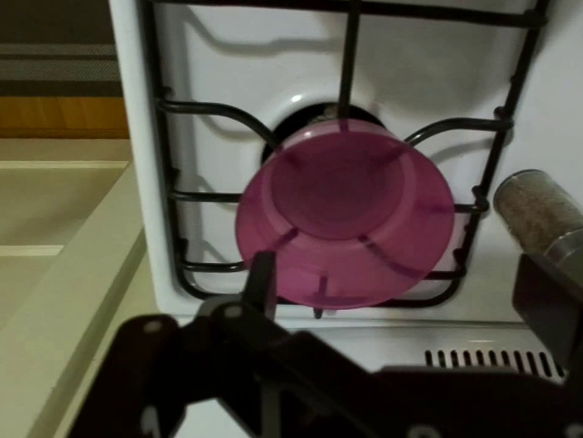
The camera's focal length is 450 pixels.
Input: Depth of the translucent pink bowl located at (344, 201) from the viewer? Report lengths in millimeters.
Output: 288 millimeters
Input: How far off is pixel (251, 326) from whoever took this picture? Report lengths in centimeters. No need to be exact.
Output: 11 centimeters
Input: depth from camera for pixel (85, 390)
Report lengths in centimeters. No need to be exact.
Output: 44 centimeters
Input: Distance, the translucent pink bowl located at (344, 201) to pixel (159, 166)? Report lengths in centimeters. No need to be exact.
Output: 13 centimeters
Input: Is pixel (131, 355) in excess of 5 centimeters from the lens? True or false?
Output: true
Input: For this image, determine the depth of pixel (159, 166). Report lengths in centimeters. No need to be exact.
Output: 30 centimeters
